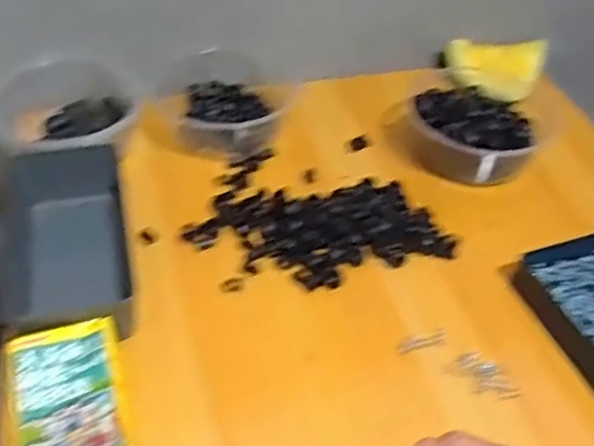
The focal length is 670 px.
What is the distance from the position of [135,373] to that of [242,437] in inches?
3.50

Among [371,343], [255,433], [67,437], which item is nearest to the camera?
[67,437]

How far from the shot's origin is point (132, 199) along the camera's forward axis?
607mm

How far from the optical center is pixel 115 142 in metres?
0.610

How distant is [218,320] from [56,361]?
122 mm

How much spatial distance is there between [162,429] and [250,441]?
0.059 m

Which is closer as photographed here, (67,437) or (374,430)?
(67,437)

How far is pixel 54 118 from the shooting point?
0.669 meters

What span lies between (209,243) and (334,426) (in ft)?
0.648

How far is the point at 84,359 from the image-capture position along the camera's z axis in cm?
44.6

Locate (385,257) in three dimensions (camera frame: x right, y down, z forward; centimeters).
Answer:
(7.5, 2.9, 56.9)

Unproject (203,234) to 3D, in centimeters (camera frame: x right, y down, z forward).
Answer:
(-8.0, 1.0, 58.1)

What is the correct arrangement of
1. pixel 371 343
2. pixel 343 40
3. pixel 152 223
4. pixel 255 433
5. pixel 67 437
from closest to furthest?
pixel 67 437
pixel 255 433
pixel 371 343
pixel 152 223
pixel 343 40

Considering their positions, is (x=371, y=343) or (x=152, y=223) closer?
(x=371, y=343)

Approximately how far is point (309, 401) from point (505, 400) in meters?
0.139

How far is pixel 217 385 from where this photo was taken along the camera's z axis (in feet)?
1.556

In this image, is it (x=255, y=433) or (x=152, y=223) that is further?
(x=152, y=223)

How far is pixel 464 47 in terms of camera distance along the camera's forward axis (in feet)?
2.442

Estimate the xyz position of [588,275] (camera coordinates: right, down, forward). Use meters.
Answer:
(0.243, 0.044, 0.553)

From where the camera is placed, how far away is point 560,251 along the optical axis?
1.851 ft

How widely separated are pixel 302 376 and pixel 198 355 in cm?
7.8

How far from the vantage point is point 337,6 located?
71.4 cm

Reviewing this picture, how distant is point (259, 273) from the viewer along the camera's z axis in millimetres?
550
